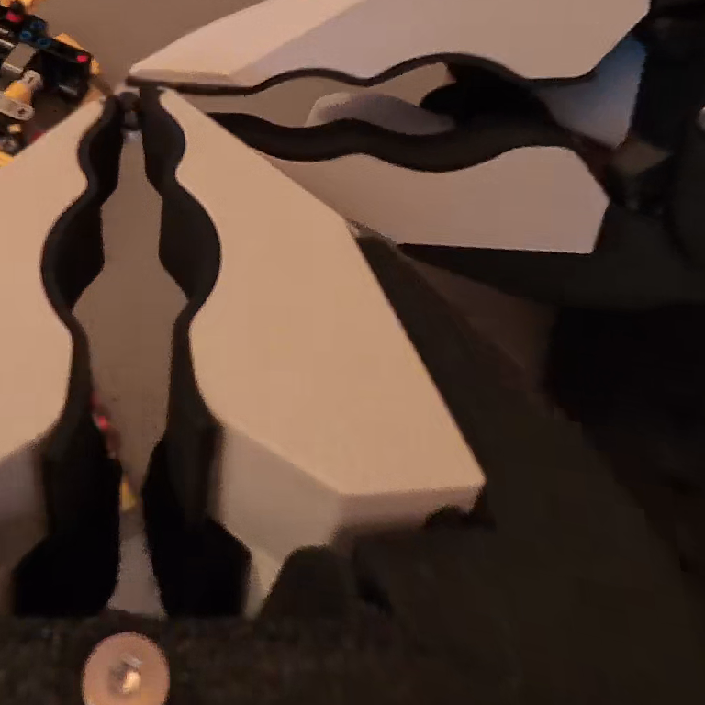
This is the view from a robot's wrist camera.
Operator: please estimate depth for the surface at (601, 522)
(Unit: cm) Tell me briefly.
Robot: The surface at (601, 522) has a depth from the camera of 7.7 cm.
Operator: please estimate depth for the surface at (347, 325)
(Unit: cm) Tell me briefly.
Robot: The surface at (347, 325) has a depth from the camera of 8.7 cm.
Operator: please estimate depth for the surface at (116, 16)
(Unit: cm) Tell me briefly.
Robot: The surface at (116, 16) has a depth from the camera of 28.8 cm.
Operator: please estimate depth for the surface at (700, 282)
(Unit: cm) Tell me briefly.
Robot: The surface at (700, 282) has a depth from the camera of 18.6 cm.
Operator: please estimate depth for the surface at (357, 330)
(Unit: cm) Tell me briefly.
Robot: The surface at (357, 330) has a depth from the camera of 8.8 cm.
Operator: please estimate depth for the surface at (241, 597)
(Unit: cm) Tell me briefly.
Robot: The surface at (241, 597) has a depth from the camera of 18.7 cm.
